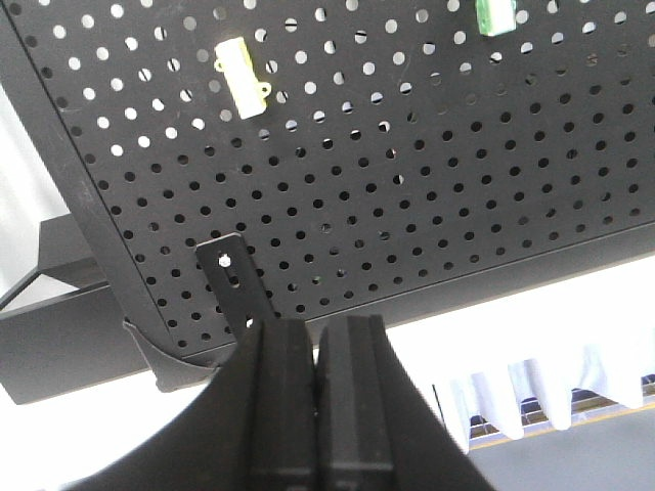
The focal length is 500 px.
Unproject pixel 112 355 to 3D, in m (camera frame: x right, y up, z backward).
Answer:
(-0.143, -0.093, -0.358)

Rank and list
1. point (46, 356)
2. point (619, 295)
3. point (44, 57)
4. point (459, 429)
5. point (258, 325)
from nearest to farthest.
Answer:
point (258, 325) < point (44, 57) < point (619, 295) < point (46, 356) < point (459, 429)

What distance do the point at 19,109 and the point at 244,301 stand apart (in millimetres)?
159

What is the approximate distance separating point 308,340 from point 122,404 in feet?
0.970

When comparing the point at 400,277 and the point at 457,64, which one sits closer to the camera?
the point at 457,64

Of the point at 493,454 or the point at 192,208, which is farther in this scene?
the point at 493,454

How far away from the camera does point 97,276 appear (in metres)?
0.366

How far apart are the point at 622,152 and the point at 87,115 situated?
0.947ft

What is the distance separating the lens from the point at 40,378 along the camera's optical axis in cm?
36.4

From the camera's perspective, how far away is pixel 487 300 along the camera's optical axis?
314 mm

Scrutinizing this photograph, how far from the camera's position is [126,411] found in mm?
342

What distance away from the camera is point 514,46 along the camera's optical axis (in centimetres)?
25.6

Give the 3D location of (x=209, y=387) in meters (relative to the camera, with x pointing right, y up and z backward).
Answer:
(-0.017, -0.027, -0.082)

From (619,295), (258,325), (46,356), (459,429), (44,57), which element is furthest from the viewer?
(459,429)

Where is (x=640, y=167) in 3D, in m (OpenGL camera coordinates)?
(0.180, 0.031, -0.281)

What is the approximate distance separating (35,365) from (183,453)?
1.157 ft

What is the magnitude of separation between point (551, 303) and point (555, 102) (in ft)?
0.392

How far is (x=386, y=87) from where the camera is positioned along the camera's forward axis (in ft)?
0.857

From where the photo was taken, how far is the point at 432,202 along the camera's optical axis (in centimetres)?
28.5

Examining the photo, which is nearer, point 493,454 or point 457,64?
point 457,64

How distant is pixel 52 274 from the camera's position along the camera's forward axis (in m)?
0.354

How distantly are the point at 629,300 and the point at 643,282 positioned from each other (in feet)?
0.042

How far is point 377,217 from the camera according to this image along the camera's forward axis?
290mm
